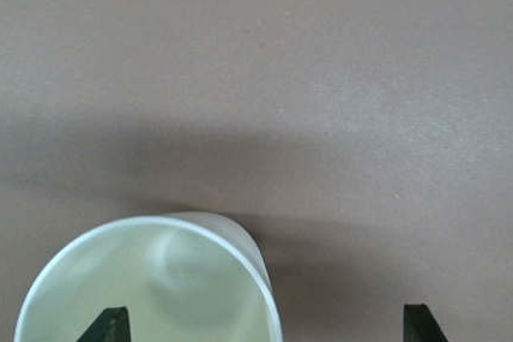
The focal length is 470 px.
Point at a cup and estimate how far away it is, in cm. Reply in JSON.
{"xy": [187, 273], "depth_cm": 20.7}
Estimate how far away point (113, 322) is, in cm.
13.6
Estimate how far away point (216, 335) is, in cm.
20.3
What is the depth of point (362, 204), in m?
0.21
